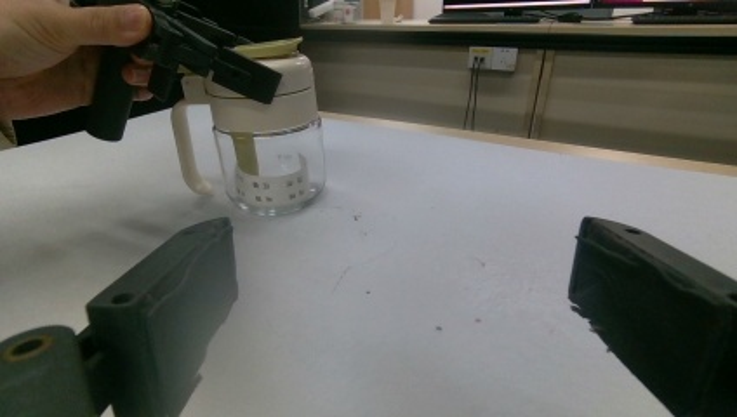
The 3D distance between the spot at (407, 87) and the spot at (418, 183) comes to 133.4cm.
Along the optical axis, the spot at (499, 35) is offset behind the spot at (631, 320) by 96.8cm.
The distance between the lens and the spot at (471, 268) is 23.8cm.
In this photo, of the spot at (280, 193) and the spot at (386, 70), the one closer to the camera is the spot at (280, 193).
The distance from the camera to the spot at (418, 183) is 35.0cm.
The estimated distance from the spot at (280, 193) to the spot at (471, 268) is 15.2cm.
